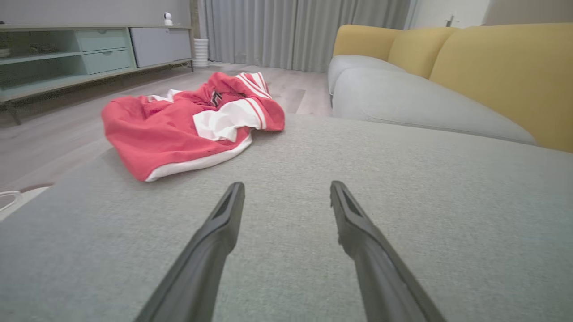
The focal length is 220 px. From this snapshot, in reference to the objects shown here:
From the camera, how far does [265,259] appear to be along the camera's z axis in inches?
7.03

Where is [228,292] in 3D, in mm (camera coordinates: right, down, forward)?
(-43, 90, 160)

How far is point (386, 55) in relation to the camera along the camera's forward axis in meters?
2.469

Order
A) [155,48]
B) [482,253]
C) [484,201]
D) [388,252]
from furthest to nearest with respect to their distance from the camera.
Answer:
[155,48] → [484,201] → [482,253] → [388,252]

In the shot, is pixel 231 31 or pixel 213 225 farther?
pixel 231 31

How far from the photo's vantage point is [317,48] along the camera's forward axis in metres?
3.357

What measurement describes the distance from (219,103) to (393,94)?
2.151 ft

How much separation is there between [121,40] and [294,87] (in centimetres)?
157.8

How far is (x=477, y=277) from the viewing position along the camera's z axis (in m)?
0.171

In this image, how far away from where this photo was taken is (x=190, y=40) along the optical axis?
2.552m

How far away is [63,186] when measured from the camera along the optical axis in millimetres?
240

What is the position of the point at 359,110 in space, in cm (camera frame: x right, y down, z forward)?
(23.9, -19.9, 71.9)

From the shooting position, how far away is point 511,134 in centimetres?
60.2

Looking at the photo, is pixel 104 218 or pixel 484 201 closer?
pixel 104 218

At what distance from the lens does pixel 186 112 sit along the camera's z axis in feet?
0.991

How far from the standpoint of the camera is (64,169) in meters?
0.837

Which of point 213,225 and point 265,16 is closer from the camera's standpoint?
point 213,225

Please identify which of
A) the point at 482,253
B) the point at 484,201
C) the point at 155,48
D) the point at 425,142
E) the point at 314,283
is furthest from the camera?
the point at 155,48

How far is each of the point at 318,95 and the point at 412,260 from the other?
85.95 inches

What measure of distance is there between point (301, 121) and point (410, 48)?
200.0 centimetres

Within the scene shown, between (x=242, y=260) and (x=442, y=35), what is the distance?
191.0cm

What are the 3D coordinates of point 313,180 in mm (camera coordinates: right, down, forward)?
(31, 12, 255)

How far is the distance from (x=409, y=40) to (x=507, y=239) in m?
2.260
